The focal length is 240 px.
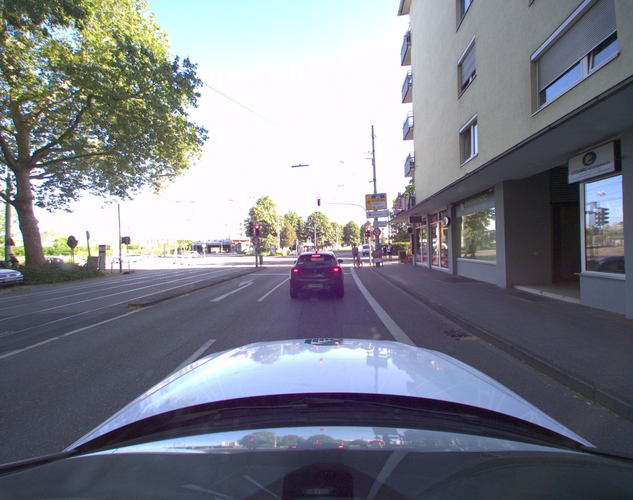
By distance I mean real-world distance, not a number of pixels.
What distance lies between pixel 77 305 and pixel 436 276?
1239cm

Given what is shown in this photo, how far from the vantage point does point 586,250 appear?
4.88 m

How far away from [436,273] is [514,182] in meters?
5.17

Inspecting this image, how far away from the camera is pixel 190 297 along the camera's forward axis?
7656mm

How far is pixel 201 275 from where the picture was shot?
1455 centimetres

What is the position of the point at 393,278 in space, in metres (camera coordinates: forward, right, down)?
(10.44, 3.19, 1.29)

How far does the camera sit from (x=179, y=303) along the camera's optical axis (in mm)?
6810

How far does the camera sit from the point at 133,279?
524 inches

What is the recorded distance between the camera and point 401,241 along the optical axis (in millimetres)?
42540

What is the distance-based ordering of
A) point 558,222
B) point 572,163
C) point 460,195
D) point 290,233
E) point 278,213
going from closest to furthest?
point 572,163, point 558,222, point 460,195, point 278,213, point 290,233

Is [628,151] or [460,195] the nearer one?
[628,151]

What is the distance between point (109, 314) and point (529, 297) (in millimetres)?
10131

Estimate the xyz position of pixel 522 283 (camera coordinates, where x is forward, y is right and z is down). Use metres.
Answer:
(6.98, 5.92, 1.01)

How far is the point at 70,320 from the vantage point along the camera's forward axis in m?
5.20

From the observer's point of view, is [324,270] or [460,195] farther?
[460,195]

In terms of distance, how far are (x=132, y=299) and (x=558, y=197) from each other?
13404 mm

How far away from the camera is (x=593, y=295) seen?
4.66 meters

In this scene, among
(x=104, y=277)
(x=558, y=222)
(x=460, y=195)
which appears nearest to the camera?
(x=558, y=222)

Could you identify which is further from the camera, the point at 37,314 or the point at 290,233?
the point at 290,233

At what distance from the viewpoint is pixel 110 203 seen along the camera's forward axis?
2051 cm

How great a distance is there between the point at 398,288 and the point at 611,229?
528 cm

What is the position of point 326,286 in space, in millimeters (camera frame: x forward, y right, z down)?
(6950, 171, 1087)

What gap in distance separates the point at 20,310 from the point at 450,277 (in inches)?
543
